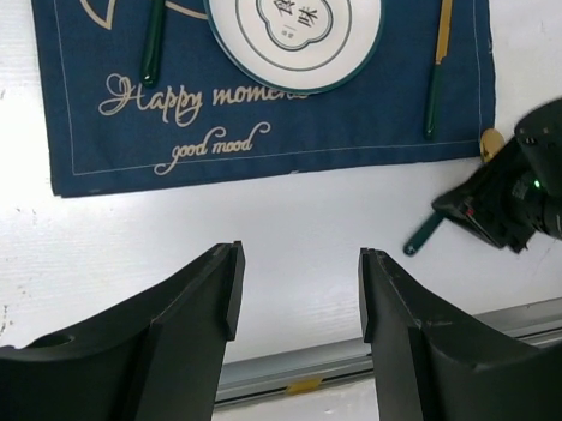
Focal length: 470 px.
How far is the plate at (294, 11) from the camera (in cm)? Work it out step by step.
Real size ≈ 17.8 cm
Opposite edges: (205, 2), (382, 2)
Size in pixels = 382 − 205 = 177 px
Depth = focal length × real size / size in pixels = 470 × 17.8 / 177 = 47.3 cm
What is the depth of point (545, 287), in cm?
59.1
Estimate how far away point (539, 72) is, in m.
0.563
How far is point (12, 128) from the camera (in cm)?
39.9
